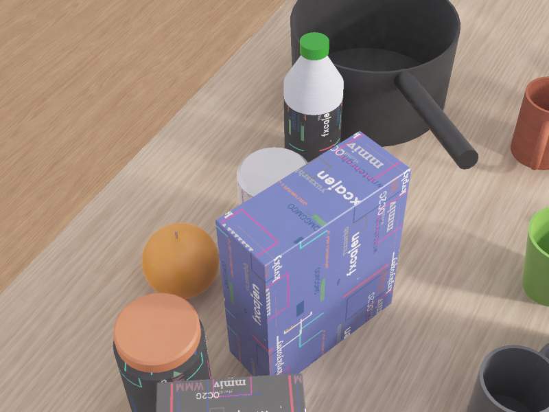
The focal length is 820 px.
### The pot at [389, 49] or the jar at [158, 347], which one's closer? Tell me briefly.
Looks like the jar.

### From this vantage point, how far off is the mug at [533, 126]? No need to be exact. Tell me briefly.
Around 91 centimetres.

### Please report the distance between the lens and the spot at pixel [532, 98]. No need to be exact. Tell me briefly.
Roughly 95 centimetres from the viewpoint.

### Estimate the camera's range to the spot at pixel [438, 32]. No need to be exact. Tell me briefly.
103 centimetres or so.

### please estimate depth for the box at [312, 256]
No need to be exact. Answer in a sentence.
Its depth is about 66 centimetres.

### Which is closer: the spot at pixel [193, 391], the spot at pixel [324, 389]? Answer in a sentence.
The spot at pixel [193, 391] is nearer.

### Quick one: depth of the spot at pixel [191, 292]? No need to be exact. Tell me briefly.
80 centimetres or so.

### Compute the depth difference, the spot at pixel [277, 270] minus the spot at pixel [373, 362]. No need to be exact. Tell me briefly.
Estimated -15 centimetres.

